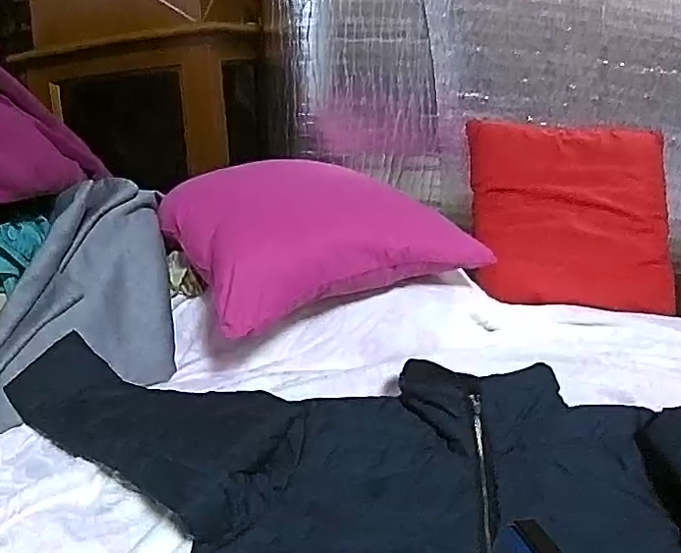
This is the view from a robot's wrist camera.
Question: How far away does the point at (125, 355) sit from the point where this was shot? Measure in metres. Leave out the unit.
Answer: 0.726

Question: Compare the depth of the point at (400, 407) and the point at (433, 147). Which is farther?
Answer: point at (433, 147)

Question: At what distance from the camera does the point at (528, 17) appear? Measure in metres. Leave out the unit.
Answer: 1.055

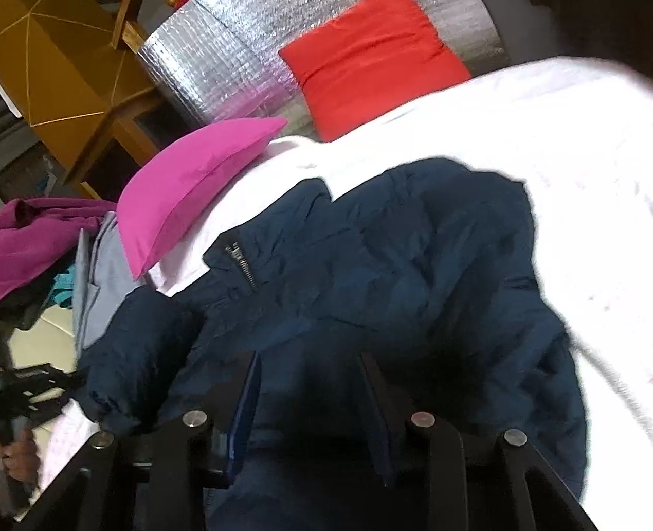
Question: How far away does the point at (441, 222) sit from the point where this was shot? Measure in metres. Leave out the unit.
Answer: 0.195

Question: Compare the depth of the point at (392, 524) and the point at (398, 109). Which is farther?
Answer: point at (398, 109)

Question: At what distance from the camera does the point at (243, 59) appear? Measure in metres. Leave out the unit.
Answer: 0.775

